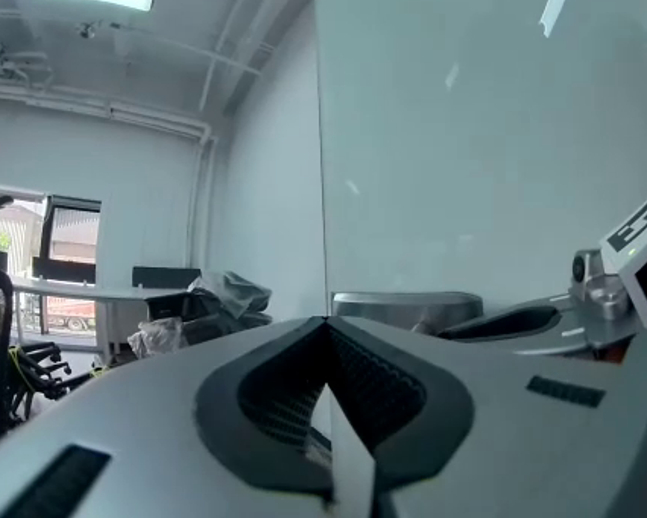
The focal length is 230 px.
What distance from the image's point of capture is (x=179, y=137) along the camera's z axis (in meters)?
2.582

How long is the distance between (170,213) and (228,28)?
233.3 cm

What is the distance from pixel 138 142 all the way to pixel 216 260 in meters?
1.924

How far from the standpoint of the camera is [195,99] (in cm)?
247.2

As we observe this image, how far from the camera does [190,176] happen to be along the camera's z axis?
8.992 feet

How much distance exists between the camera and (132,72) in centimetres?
187.5

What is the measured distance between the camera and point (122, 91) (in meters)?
1.883

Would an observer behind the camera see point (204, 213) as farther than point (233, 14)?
Yes

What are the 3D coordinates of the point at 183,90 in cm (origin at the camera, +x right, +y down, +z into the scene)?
(-202.5, -227.0, 234.5)

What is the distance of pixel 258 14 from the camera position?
129.5cm

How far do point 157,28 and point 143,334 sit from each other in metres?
3.111

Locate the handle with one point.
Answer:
(401, 307)

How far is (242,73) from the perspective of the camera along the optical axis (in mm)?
2170

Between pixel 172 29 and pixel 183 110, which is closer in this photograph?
pixel 172 29

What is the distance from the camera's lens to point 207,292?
1.232 metres

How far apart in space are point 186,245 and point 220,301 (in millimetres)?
2022

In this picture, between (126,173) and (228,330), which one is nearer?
(228,330)

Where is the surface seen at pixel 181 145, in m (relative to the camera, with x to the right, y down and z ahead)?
(-2.006, -1.503, 2.611)
